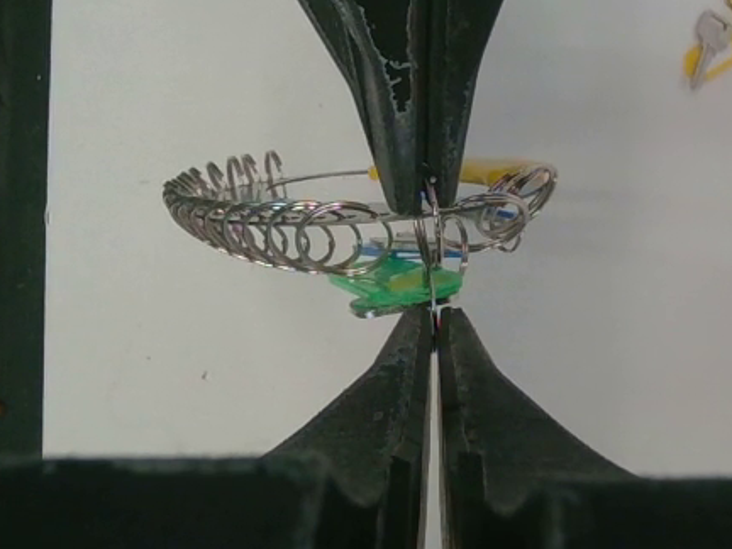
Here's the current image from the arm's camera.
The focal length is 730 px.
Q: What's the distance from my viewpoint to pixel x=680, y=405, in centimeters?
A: 46.2
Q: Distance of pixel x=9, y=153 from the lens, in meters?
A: 0.331
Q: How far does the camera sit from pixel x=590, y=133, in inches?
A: 16.5
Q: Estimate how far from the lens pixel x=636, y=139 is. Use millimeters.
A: 431
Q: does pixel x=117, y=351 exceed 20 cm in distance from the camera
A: yes
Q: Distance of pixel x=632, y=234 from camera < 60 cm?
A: yes
